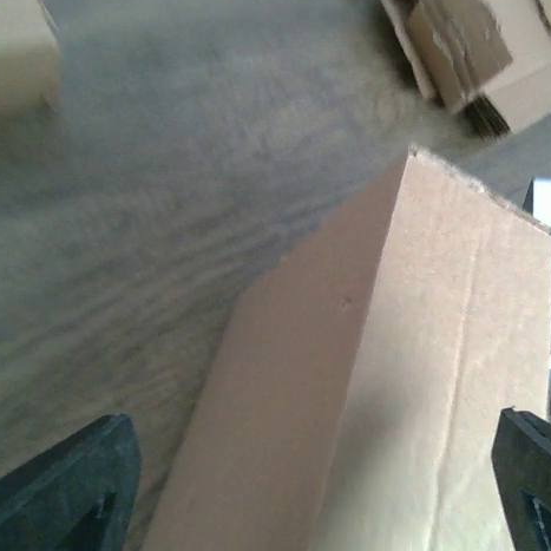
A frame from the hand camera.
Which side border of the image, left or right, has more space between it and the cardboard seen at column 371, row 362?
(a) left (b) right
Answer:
(a) left
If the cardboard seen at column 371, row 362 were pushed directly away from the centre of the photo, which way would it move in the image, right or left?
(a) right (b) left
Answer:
(a) right
